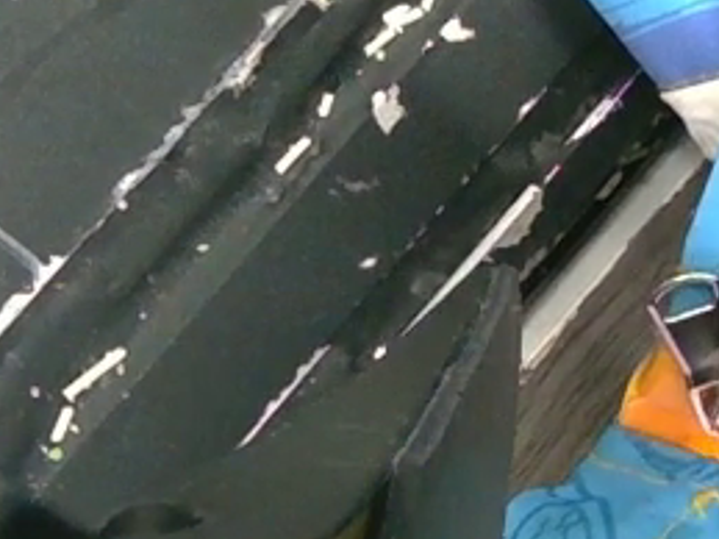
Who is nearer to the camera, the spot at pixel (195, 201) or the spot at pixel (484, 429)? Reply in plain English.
The spot at pixel (484, 429), by the look of it.
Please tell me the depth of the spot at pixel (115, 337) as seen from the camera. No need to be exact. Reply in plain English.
I'd estimate 0.20 metres.
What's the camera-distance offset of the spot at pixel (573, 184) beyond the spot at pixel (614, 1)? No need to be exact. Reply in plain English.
Approximately 0.04 metres.
